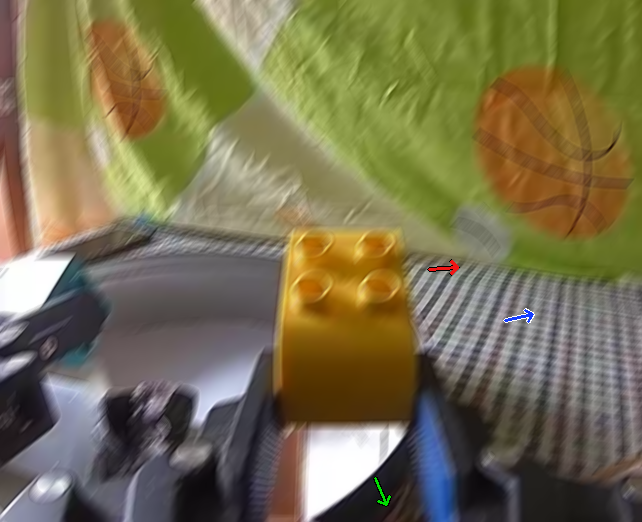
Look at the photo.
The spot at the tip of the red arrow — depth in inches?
18.9
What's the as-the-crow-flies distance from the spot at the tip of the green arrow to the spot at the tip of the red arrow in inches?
14.2
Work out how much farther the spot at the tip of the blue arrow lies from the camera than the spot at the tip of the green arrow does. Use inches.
9.1
